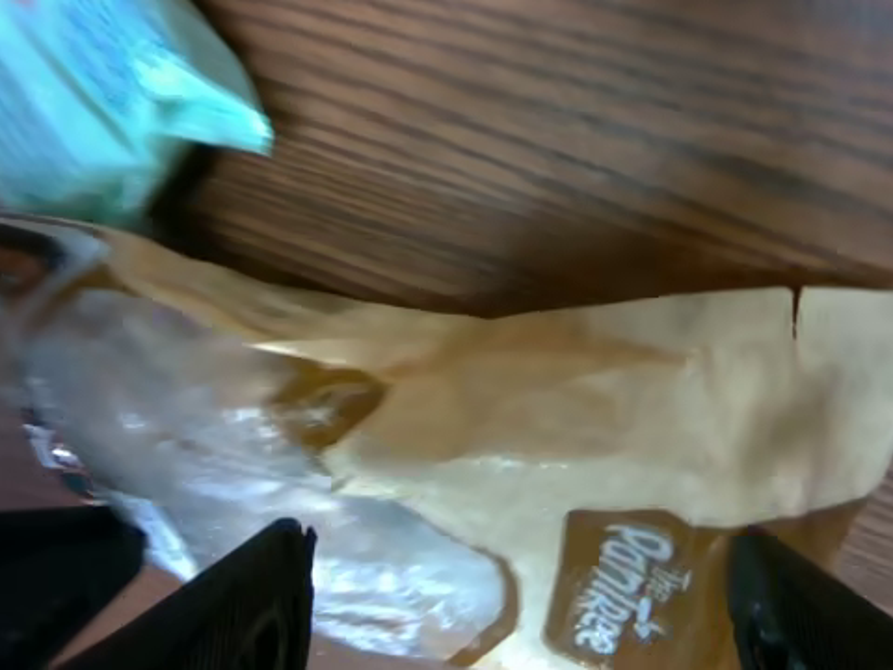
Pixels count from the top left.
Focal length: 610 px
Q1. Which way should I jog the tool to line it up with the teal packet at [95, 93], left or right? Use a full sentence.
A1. The teal packet at [95, 93] is positioned to the gripper's left.

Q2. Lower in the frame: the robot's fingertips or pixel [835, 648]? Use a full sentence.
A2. In the frame, pixel [835, 648] appears lower than the robot's fingertips.

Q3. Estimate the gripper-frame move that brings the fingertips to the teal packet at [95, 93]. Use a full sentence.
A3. In gripper coordinates, the offset from the fingertips to the teal packet at [95, 93] is 93 mm left, 64 mm up and 63 mm forward.

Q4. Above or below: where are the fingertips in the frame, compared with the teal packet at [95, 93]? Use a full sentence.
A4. In the frame, the fingertips are below the teal packet at [95, 93].

